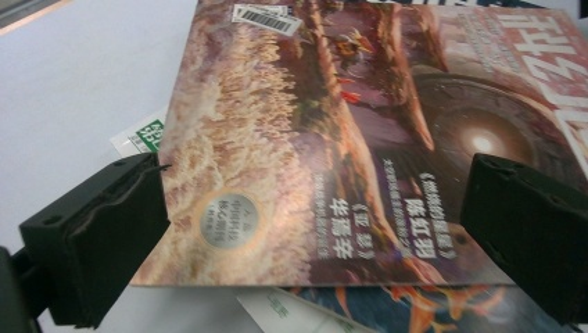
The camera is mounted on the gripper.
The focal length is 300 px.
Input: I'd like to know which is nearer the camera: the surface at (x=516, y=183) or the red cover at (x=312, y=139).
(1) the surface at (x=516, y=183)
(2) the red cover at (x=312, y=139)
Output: 1
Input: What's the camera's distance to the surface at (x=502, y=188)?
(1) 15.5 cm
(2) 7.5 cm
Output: 2
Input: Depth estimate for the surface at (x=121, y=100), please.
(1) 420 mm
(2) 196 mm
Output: 2
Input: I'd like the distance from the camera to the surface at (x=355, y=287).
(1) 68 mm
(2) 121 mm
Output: 2
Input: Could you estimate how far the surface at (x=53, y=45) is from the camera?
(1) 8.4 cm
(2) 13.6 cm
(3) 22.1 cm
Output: 3
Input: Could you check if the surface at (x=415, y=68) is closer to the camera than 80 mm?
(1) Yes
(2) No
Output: 2
